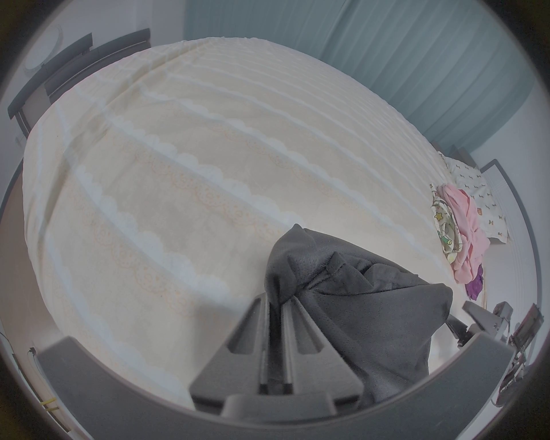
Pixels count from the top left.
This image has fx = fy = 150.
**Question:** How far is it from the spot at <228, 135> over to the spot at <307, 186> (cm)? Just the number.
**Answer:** 10.3

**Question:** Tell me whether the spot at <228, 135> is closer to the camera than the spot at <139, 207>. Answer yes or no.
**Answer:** no

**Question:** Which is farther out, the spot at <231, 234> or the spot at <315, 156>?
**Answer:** spot at <315, 156>

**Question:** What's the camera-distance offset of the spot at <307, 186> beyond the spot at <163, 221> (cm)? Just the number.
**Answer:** 5.2

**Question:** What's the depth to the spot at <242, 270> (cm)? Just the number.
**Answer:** 10.2

